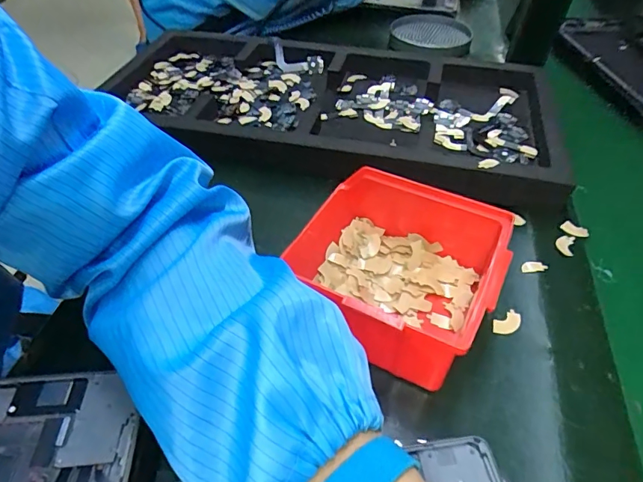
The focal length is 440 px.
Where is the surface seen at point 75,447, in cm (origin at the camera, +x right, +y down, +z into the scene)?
(-13.1, 11.0, 23.2)

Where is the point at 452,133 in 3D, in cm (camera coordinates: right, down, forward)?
(13.3, -10.9, 44.4)

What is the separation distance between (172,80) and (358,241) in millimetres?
326

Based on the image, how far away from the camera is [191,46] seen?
0.575 m

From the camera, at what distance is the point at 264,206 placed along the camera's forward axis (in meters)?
0.435

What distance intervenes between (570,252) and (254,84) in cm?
37.0

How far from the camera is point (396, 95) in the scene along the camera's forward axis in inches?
19.33

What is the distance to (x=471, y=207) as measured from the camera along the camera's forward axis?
305 millimetres

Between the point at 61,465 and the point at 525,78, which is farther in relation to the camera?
the point at 525,78

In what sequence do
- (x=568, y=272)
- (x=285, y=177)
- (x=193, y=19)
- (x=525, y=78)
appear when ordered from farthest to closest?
(x=193, y=19)
(x=525, y=78)
(x=285, y=177)
(x=568, y=272)

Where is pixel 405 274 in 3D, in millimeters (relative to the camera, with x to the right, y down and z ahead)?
(63, 25, 329)

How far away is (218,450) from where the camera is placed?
0.192 meters

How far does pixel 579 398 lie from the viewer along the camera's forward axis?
0.888ft

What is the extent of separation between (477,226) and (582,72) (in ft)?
1.241

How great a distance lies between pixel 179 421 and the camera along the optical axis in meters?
0.192

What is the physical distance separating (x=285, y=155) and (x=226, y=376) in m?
0.253

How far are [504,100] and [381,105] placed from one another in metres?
0.129

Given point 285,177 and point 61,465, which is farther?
point 285,177

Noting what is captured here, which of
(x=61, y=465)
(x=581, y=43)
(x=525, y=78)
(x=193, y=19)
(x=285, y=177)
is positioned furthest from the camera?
(x=193, y=19)

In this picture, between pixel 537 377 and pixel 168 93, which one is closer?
pixel 537 377

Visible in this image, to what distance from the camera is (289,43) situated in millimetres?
557

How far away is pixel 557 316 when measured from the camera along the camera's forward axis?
31.3 cm

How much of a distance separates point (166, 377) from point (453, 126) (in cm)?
37.6
